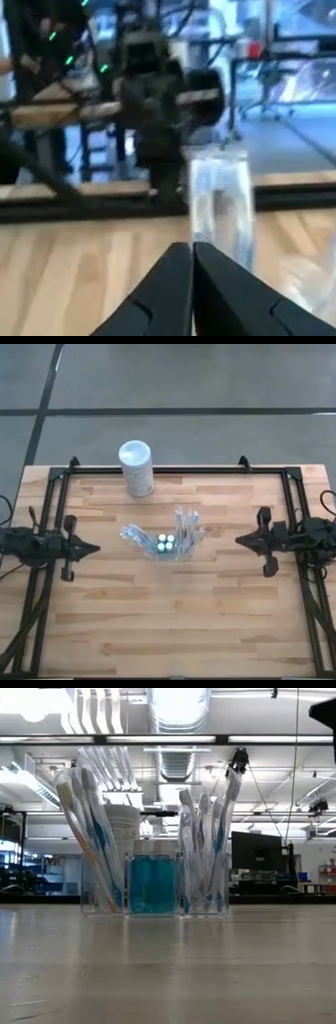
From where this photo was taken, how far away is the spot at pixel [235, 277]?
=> 0.08m
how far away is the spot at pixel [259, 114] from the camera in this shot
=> 4.75m
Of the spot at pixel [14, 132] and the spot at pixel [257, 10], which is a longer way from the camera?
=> The spot at pixel [257, 10]
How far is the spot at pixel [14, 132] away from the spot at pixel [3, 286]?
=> 1.28m
